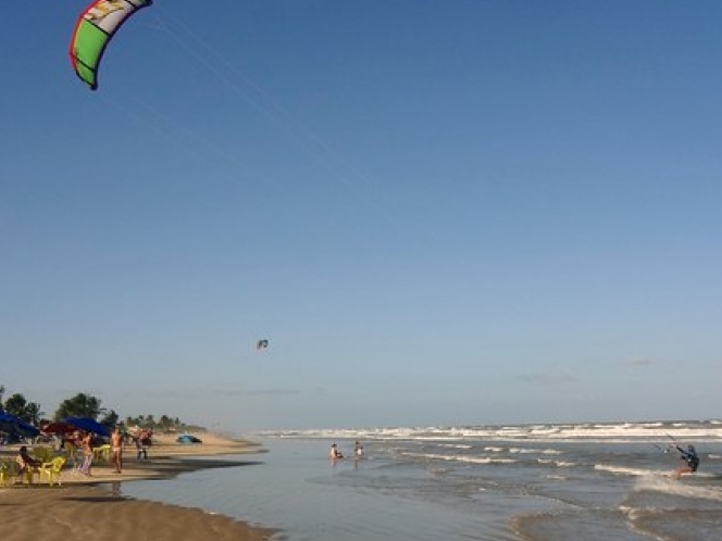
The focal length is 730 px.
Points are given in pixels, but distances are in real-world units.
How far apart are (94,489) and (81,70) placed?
11.1m

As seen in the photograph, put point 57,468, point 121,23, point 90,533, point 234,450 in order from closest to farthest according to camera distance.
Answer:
point 90,533 < point 121,23 < point 57,468 < point 234,450

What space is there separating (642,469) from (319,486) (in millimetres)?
16269

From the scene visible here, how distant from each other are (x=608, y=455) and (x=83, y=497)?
33516 millimetres

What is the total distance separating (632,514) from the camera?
16.2 metres

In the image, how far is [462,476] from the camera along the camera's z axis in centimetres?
2663

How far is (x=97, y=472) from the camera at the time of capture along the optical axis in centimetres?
2539

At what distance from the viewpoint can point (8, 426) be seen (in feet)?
80.9

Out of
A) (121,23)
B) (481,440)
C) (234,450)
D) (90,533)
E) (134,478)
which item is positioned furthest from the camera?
(481,440)

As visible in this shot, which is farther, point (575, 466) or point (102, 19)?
point (575, 466)

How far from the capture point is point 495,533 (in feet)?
41.7

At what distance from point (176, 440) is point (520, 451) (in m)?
35.8

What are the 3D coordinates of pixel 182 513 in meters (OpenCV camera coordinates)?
(-3.39, 4.61, 13.57)

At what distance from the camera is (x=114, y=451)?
24916 millimetres

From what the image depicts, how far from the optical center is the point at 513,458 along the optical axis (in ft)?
129

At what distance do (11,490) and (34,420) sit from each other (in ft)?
183

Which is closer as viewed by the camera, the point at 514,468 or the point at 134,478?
the point at 134,478

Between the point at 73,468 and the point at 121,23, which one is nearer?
the point at 121,23

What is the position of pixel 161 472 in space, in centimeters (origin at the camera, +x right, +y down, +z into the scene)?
(-746, 755, 2678)

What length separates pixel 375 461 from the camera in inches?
1494

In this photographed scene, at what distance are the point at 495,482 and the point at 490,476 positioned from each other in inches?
119

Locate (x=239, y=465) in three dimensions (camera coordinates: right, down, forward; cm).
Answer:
(-560, 902, 3318)

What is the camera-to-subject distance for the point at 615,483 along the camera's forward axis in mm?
24459
